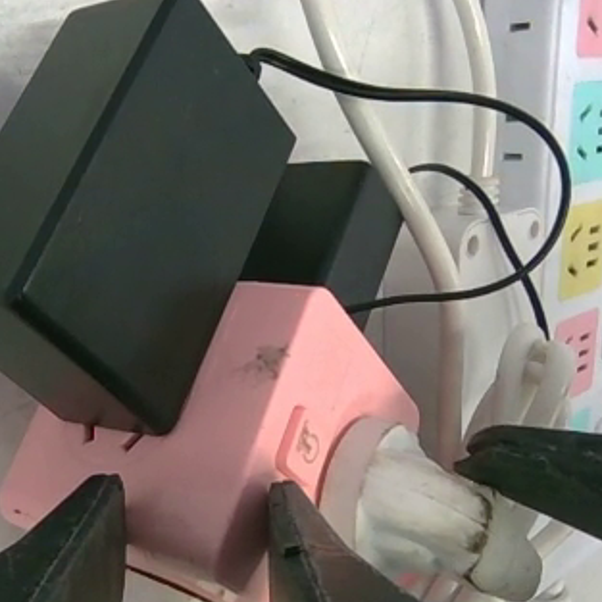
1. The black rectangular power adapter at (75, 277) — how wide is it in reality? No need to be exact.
~50 mm
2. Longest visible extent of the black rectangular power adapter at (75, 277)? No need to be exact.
~75 mm
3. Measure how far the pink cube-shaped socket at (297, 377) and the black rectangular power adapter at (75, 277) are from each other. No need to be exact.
~44 mm
